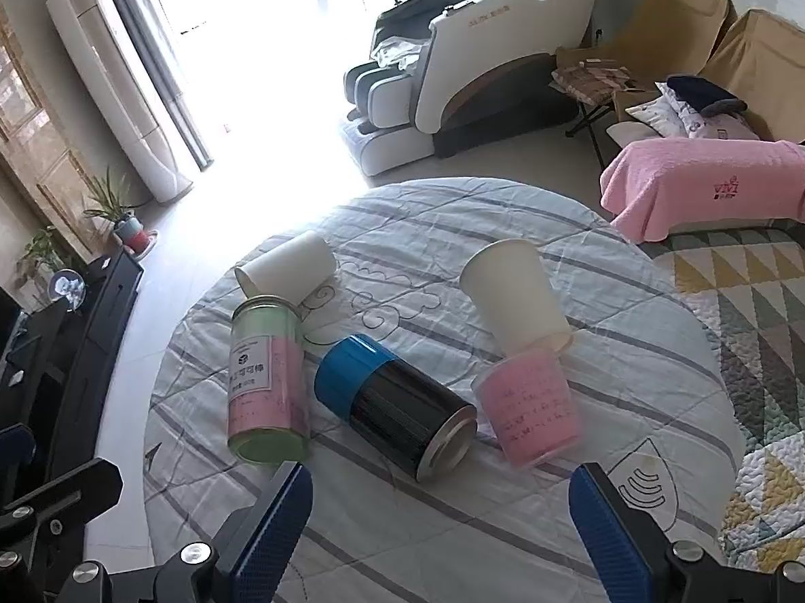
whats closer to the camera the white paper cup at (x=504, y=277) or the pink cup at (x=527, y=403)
the pink cup
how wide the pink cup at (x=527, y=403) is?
5.8cm
